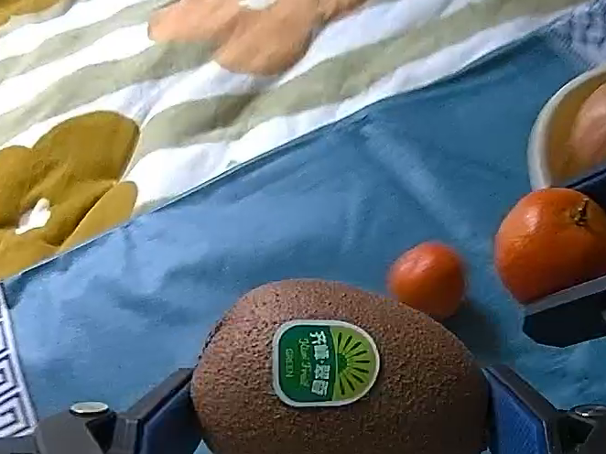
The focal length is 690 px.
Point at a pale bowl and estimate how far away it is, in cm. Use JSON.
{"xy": [552, 134], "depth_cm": 35.2}
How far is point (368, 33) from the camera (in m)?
0.820
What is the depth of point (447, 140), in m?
0.400
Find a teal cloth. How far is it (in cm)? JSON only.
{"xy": [282, 194], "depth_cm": 38.3}
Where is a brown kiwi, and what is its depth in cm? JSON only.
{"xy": [342, 392], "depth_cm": 12.5}
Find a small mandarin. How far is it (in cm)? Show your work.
Position in the image: (426, 277)
Edge pixels: (396, 259), (465, 295)
Span in pixels = sqrt((465 - 396)^2 + (295 - 259)^2) = 78 px
Physical span ≈ 3.6 cm
Depth = focal length * physical span / span in pixels = 690 * 3.6 / 78 = 31.8 cm
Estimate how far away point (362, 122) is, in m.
0.417
